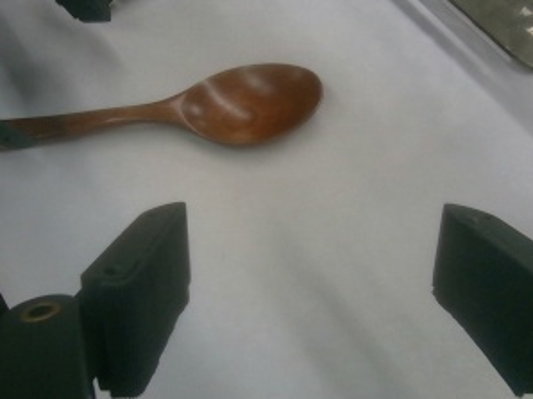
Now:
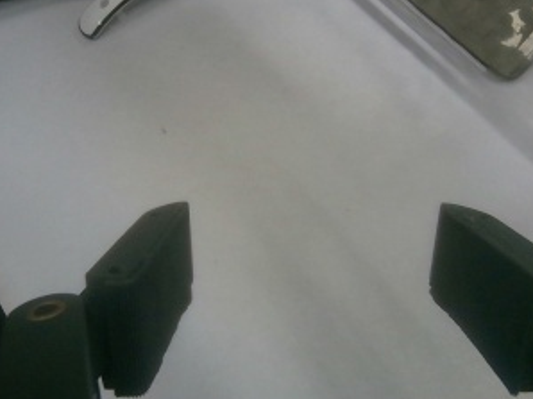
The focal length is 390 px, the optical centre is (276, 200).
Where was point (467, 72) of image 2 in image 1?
[491, 62]
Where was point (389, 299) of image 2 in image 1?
[402, 299]
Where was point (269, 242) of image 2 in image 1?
[279, 236]
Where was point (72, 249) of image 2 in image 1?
[75, 239]
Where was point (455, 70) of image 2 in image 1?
[478, 60]
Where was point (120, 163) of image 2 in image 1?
[126, 150]
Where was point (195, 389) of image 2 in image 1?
[201, 386]
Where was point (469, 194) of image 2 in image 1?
[489, 191]
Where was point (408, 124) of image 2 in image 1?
[427, 116]
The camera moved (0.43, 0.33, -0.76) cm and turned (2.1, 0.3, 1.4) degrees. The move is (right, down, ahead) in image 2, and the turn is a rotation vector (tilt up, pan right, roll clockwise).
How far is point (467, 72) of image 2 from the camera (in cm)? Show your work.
Match in image 1: (491, 62)
Lens distortion: small
With the camera's turn undone = (491, 62) rotated by (-2.1, -0.3, -1.4) degrees = (483, 73)
Parallax in x = 483 − 467 = 16 px
Pixels from centre = 483 − 276 = 207 px
Depth = (focal length × move right − pixels from centre × move ahead) / parallax = (390 × 0.43 − 207 × (-0.76)) / 16 = (167.7 − (-157.32)) / 16 = 325.02 / 16 = 20.3 cm
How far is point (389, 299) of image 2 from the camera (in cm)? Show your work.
Match in image 1: (402, 299)
Lens distortion: small
With the camera's turn undone = (402, 299) rotated by (-2.1, -0.3, -1.4) degrees = (404, 311)
Parallax in x = 404 − 389 = 15 px
Pixels from centre = 404 − 276 = 128 px
Depth = (focal length × move right − pixels from centre × move ahead) / parallax = (390 × 0.43 − 128 × (-0.76)) / 15 = (167.7 − (-97.28)) / 15 = 264.98 / 15 = 17.7 cm
